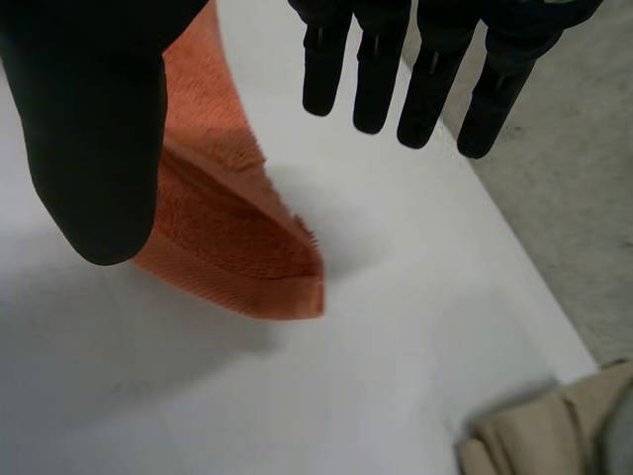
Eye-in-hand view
How far does the camera sit from the spot at pixel (x=520, y=352)?
A. 36.4 cm
B. 19.6 cm
C. 10.6 cm
D. 67.5 cm
A
Where along the depth axis is the spot at pixel (x=507, y=459), counting from the camera?
A. 21.0 cm
B. 32.8 cm
A
If I'm looking through this camera, how far away is the spot at pixel (x=74, y=385)?
A. 13.1 cm
B. 85.8 cm
C. 24.5 cm
D. 45.9 cm
A
From this vantage point, how far off is the spot at pixel (x=310, y=157)?
A. 53.6 cm
B. 28.8 cm
B
What is the distance between the camera and the spot at pixel (x=344, y=243)?
A. 49.3 cm
B. 26.1 cm
B
